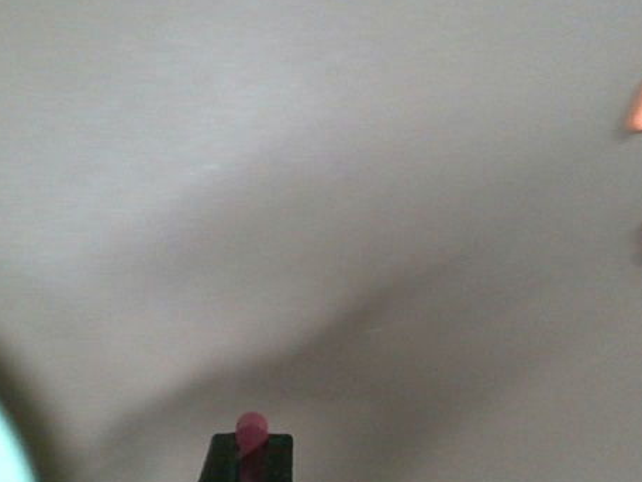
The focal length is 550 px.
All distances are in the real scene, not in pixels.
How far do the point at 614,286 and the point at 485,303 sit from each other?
0.183 feet

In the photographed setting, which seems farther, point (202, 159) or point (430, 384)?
point (430, 384)

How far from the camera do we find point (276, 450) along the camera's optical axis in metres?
0.146

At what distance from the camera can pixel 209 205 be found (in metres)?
0.211

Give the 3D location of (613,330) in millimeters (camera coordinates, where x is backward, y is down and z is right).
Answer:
(-237, 38, 123)

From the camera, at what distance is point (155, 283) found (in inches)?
8.32

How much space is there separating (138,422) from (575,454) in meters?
0.188

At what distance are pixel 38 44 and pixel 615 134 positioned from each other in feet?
0.744

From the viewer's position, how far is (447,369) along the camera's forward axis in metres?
0.230

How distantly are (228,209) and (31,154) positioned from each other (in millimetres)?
77

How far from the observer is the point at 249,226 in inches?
8.41

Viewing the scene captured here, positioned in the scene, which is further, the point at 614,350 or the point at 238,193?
the point at 614,350

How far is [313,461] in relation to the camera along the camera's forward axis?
8.94 inches

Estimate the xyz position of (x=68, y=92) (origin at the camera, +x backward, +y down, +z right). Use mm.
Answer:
(-200, -56, -95)

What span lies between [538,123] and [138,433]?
8.03 inches

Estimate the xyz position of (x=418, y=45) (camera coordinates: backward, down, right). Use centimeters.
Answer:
(-21.4, -7.5, 3.7)

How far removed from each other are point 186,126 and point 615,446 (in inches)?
8.95

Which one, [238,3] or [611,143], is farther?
[611,143]

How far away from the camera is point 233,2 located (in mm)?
204

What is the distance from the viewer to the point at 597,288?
234 millimetres

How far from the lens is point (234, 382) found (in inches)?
8.64
